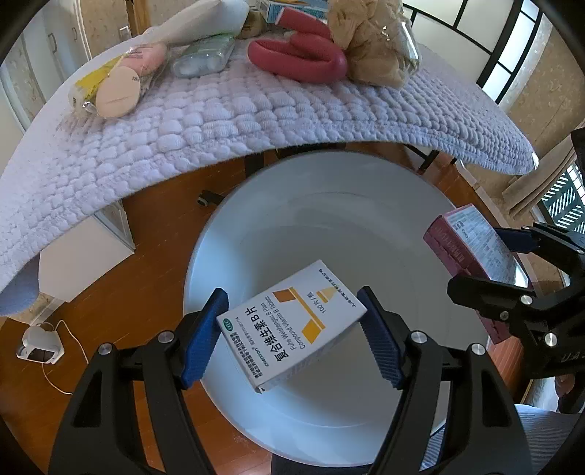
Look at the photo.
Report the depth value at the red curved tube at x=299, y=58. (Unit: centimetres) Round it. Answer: About 13 centimetres
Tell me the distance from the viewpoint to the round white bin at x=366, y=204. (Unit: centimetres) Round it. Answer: About 18 centimetres
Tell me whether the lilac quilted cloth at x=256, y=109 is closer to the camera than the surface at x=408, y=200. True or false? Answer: True
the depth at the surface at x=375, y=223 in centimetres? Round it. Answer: About 19 centimetres
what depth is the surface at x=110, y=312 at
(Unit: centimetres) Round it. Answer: About 73 centimetres
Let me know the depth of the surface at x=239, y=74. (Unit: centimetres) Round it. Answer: About 14 centimetres
